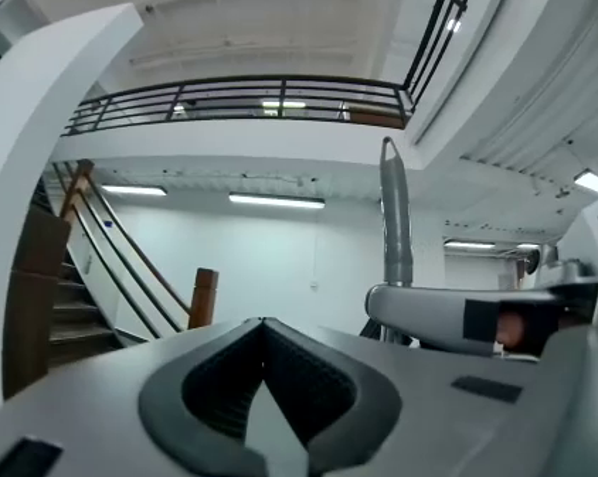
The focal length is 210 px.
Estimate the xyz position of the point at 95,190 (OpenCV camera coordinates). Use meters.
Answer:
(-2.228, -0.495, 1.684)

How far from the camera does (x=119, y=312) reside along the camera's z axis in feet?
8.566

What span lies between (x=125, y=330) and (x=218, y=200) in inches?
101.75

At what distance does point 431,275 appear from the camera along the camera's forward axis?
289.5 centimetres

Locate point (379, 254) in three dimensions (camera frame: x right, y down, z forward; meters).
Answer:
(1.089, 0.220, 2.914)

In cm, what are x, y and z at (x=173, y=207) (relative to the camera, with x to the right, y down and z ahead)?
(-189.6, -45.5, 287.0)

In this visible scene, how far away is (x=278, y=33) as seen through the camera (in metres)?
3.027

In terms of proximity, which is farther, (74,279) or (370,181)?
(370,181)

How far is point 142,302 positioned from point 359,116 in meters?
3.815

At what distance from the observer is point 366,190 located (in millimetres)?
2735

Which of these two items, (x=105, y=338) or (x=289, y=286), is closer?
(x=105, y=338)

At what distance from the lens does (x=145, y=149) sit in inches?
68.50

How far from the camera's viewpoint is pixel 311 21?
110.67 inches

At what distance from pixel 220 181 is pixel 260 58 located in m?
3.112

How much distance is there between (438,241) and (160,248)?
13.428 feet

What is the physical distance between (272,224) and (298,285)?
0.887 metres

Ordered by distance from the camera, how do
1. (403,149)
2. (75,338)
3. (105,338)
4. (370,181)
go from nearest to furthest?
(75,338) < (105,338) < (403,149) < (370,181)

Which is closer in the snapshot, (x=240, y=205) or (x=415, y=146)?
(x=415, y=146)

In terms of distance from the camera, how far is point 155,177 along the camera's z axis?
257.2cm

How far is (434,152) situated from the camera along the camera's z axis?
165.4 centimetres

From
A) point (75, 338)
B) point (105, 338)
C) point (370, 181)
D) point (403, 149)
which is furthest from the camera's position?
point (370, 181)

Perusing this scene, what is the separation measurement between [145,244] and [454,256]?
21.047ft

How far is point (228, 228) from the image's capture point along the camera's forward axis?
2.874m
